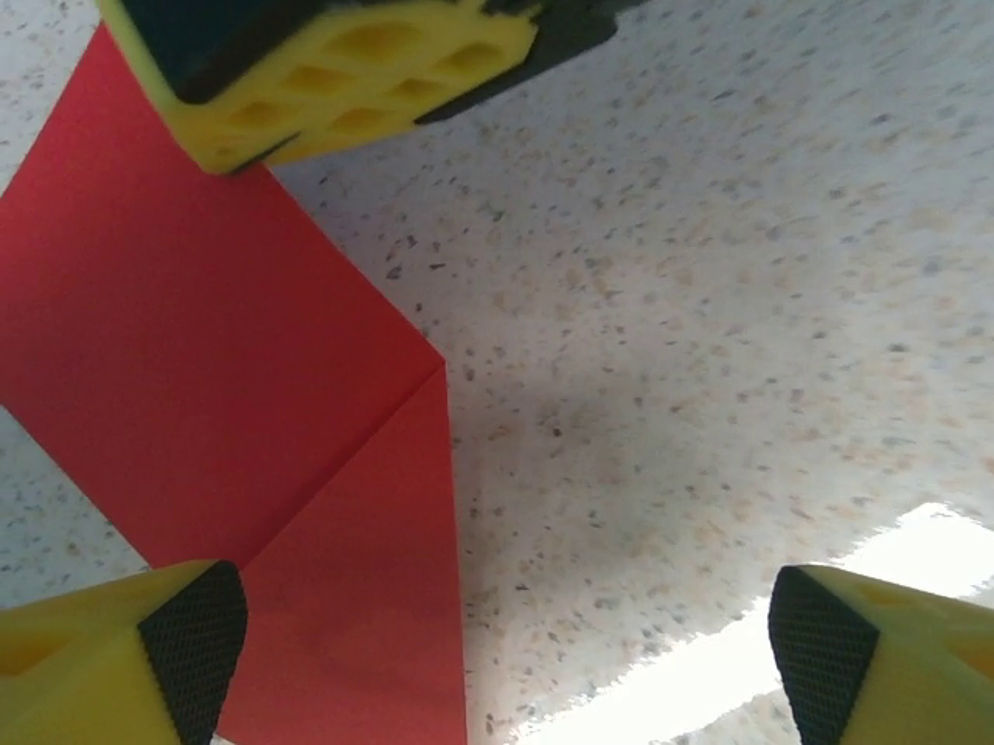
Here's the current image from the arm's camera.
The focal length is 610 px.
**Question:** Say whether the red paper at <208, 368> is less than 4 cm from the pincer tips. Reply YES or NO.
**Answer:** NO

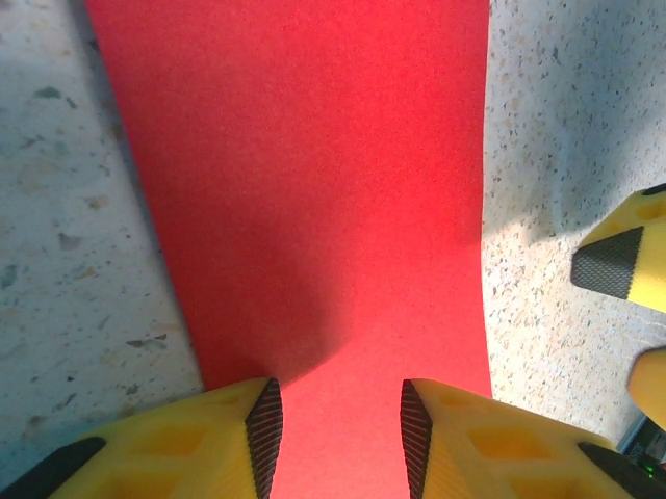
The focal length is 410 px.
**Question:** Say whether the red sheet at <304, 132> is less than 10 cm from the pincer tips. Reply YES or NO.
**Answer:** YES

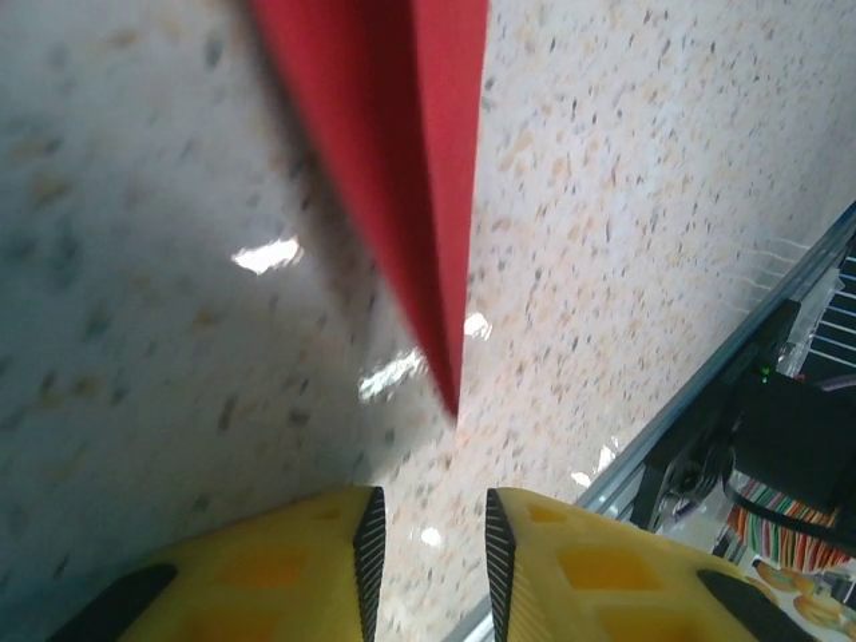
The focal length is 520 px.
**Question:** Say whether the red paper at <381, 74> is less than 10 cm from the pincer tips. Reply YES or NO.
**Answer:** YES

